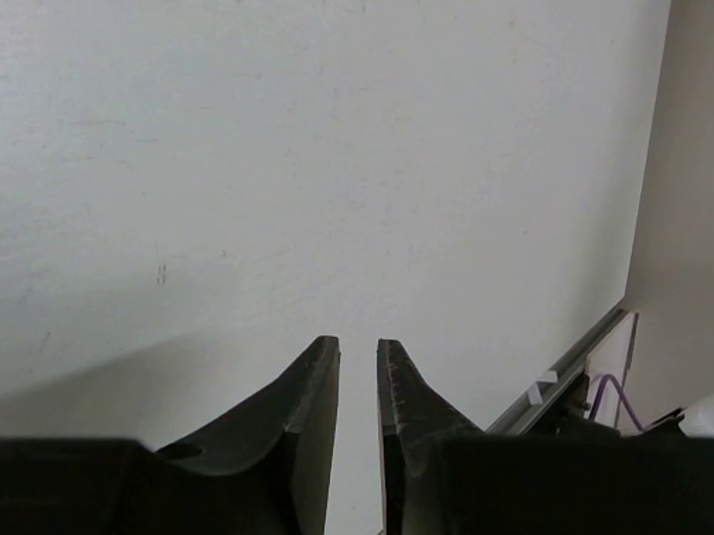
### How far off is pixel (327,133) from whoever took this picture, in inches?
Approx. 9in.

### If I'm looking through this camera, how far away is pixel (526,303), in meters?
Approx. 0.45m.

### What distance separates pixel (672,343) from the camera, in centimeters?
Approx. 73cm.

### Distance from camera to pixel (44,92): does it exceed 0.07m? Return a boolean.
True

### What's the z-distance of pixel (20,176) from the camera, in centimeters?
Approx. 15cm.

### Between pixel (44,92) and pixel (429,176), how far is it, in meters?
Approx. 0.19m.

